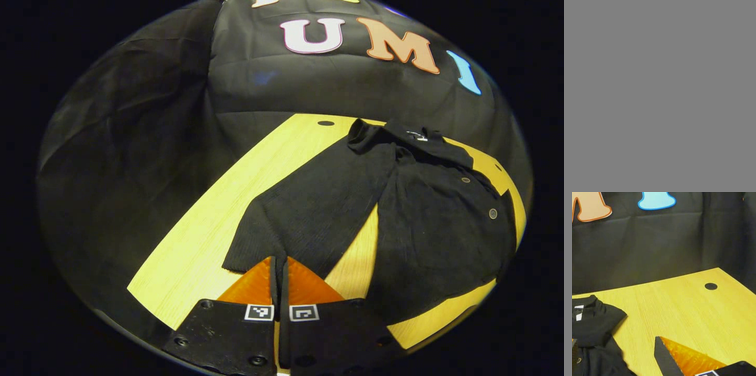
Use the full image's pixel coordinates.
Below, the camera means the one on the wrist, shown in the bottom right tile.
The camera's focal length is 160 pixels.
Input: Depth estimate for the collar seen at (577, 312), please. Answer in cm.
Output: 51 cm
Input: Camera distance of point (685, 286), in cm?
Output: 67 cm
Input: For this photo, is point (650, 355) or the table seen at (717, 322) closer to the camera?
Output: point (650, 355)
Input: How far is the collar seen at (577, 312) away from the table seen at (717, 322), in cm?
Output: 48 cm
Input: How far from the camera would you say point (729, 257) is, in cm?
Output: 82 cm
